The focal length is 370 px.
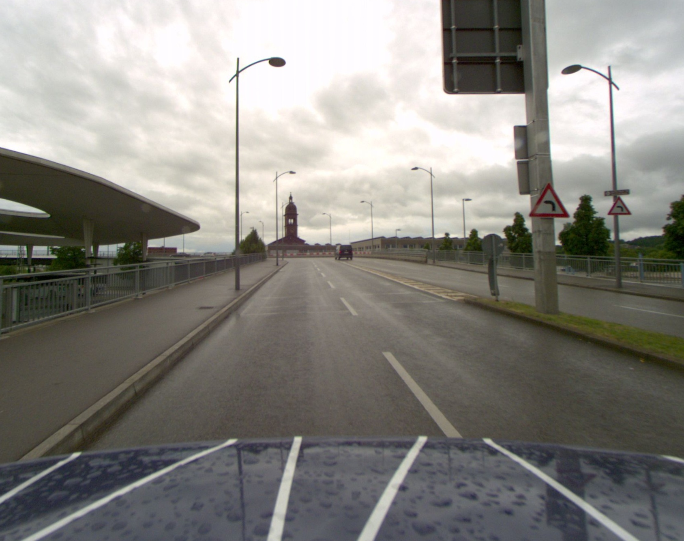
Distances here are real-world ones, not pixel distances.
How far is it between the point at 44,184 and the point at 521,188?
733 inches

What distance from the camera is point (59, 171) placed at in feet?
46.9

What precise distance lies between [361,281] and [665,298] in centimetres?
1049

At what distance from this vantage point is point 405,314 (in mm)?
9401

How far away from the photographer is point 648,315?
10.5 metres

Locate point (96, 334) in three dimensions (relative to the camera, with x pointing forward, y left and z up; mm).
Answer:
(6405, 4583, -1191)

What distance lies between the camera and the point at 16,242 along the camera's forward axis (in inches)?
1598

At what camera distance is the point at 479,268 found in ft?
88.7

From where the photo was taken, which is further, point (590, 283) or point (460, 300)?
point (590, 283)

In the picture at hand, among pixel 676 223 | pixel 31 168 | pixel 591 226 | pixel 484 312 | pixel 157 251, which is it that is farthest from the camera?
pixel 157 251

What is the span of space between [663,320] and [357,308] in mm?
7202

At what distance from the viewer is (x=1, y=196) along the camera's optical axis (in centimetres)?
1556

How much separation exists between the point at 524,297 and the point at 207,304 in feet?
34.4

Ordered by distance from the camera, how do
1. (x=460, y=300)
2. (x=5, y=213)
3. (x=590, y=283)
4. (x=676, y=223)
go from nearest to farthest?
(x=460, y=300), (x=676, y=223), (x=590, y=283), (x=5, y=213)

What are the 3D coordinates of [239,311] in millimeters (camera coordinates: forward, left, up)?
(10139, 2930, -1140)

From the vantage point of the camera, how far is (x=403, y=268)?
2863 centimetres

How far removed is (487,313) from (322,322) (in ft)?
12.4

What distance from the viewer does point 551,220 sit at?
7969mm

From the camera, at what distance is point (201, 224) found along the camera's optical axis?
34.9 m

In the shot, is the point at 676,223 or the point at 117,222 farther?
the point at 117,222

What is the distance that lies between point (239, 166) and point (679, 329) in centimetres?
1261

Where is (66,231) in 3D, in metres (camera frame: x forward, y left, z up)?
(30.25, 24.88, 3.48)

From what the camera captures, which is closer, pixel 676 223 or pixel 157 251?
pixel 676 223
